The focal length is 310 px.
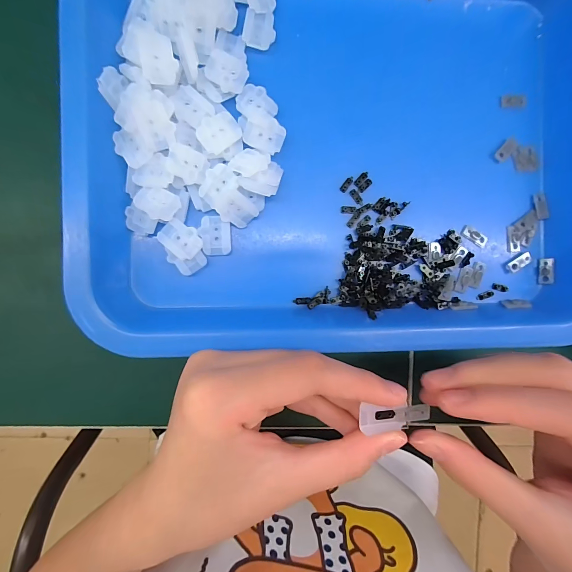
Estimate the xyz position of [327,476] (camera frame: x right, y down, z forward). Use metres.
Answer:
(0.017, 0.079, 0.130)

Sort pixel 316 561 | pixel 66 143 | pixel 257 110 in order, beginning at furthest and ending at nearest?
pixel 316 561, pixel 257 110, pixel 66 143

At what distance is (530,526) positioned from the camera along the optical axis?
0.421ft

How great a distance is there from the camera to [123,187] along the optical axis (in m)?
0.167

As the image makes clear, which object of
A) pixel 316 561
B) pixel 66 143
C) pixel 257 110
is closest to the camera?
pixel 66 143

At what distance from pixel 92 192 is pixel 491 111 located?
0.743ft

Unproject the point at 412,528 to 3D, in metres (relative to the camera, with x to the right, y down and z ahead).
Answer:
(0.116, 0.222, 0.288)

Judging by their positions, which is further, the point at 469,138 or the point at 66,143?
the point at 469,138

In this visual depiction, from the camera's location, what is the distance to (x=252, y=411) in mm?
117

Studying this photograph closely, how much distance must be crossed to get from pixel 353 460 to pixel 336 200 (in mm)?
132

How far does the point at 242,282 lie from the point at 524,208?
6.86 inches

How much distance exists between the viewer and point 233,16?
0.556ft

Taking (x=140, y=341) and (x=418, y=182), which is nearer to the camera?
(x=140, y=341)

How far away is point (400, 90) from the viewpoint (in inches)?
7.35

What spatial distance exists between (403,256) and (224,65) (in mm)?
142

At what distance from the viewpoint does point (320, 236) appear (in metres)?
0.181

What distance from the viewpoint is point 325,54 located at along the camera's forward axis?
0.183 metres

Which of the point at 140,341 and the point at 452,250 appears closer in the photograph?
the point at 140,341

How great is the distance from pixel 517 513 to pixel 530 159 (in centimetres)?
18.7

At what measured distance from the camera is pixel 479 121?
0.187 metres

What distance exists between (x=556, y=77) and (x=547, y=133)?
0.097 ft

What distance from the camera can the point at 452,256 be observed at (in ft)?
0.605

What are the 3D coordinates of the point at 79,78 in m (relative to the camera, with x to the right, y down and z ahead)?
(-0.096, -0.097, 0.147)
